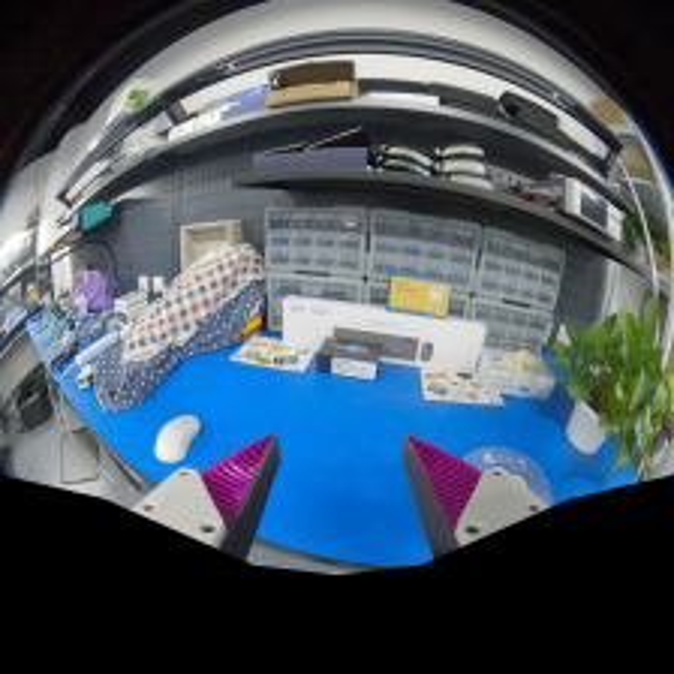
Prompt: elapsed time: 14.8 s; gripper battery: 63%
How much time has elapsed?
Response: 14.8 s

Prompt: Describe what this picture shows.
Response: A wide-angle view from a gripper shows a blue work surface with a white mouse, boxes, a patterned cloth, a leafy plant and clear storage drawers beneath cluttered shelves.

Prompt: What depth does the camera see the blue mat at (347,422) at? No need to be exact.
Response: 47 centimetres.

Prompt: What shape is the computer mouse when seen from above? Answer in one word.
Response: Oval

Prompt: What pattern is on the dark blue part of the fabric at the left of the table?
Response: It has small white dots scattered over it.

